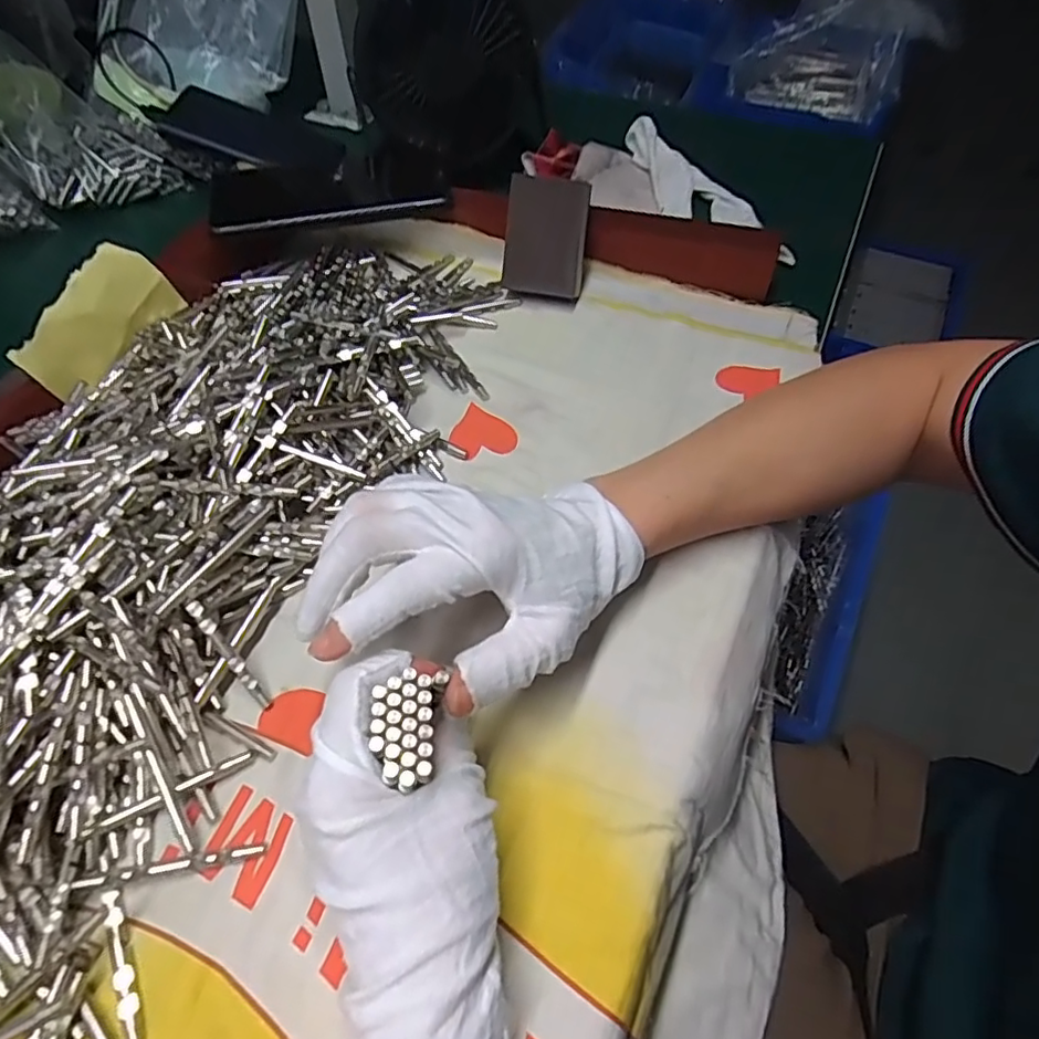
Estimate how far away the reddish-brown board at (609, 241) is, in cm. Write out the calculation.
Endpoints: (454, 190), (774, 270)
True size ≈ 22.8 cm
Apparent size = √((774 - 454)² + (270 - 190)²) = 330 px
Focal length ≈ 640 px
Distance from the camera = focal length · true size / apparent size = 640 · 22.8 / 330 = 44.2 cm
